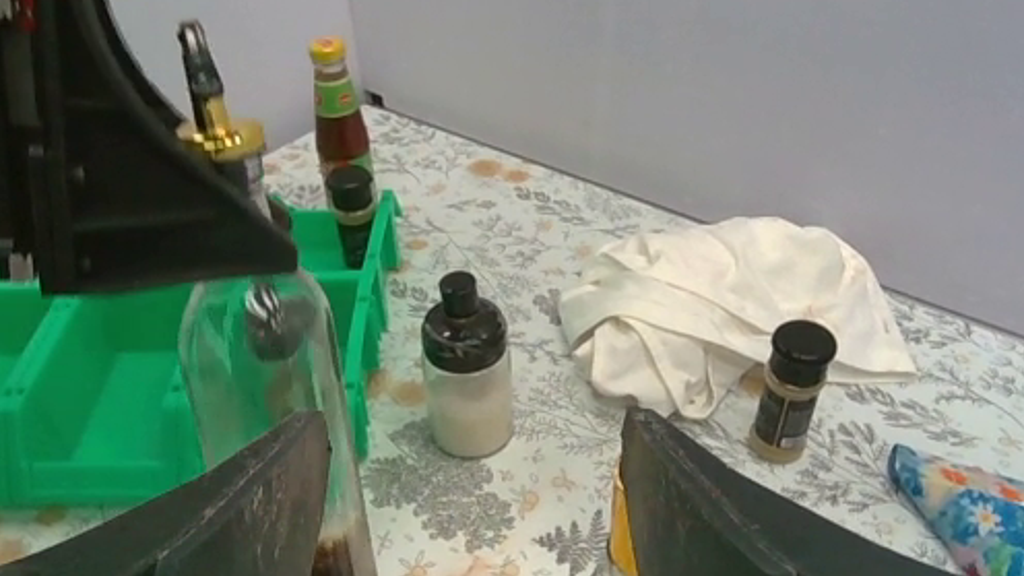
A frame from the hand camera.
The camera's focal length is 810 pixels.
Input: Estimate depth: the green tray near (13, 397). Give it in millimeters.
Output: Depth: 556 millimeters.
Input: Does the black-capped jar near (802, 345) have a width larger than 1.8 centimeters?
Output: Yes.
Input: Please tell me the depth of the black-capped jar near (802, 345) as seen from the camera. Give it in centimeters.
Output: Somewhere near 52.8 centimeters.
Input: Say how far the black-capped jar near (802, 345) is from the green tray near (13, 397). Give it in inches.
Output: My estimate is 21.0 inches.
